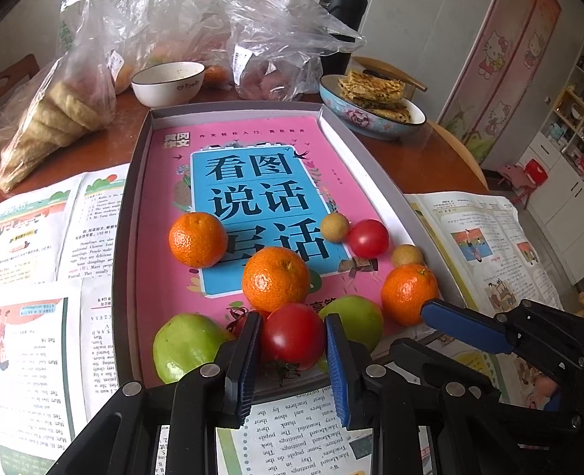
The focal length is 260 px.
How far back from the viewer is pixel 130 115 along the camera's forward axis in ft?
1.047

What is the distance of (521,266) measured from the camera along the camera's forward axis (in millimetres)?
266

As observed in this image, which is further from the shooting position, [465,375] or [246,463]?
[246,463]

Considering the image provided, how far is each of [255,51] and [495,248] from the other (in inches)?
16.71

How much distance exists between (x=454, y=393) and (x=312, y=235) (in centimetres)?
16.4

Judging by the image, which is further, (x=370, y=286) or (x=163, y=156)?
(x=163, y=156)

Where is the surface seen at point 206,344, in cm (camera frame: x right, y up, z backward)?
(-3.8, -4.6, -10.5)

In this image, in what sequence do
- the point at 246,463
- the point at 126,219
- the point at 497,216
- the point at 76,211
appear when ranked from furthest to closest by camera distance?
1. the point at 497,216
2. the point at 76,211
3. the point at 126,219
4. the point at 246,463

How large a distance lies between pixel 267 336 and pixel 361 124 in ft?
1.084

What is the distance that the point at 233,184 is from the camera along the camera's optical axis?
0.234 m

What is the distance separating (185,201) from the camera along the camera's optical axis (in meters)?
0.212

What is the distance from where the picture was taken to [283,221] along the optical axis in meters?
0.215

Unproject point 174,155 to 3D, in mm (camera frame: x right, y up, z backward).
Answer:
(-123, 88, -249)

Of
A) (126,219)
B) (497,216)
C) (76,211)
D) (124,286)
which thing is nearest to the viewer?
(124,286)

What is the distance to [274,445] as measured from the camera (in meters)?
0.119

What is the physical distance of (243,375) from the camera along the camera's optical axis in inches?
3.00

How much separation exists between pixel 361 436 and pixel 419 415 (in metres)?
0.099

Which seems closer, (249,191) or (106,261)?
(106,261)

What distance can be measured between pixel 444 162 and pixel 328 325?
1.350 ft

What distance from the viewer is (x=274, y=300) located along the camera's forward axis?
0.470ft

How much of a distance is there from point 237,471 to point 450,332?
0.147 meters

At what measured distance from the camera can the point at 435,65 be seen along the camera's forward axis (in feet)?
3.518

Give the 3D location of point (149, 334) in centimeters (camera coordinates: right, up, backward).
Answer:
(-8.9, -5.9, -13.9)
